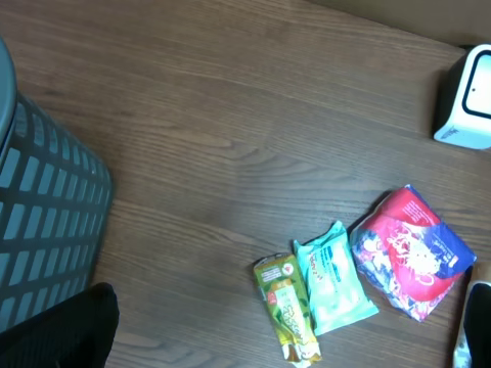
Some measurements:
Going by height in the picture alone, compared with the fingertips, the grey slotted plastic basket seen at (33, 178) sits higher.
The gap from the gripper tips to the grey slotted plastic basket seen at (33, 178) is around 24.5 centimetres.
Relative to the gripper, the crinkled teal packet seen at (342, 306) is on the right.
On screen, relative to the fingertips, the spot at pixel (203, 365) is lower.
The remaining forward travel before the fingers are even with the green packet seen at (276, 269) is 25.7 centimetres.
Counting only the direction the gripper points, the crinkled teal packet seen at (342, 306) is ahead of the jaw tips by 24.8 centimetres.
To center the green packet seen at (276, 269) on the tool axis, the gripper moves 1.2 centimetres to the left and 20.5 centimetres down.
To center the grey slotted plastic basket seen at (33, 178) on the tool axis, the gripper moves 18.9 centimetres to the left and 3.2 centimetres down.
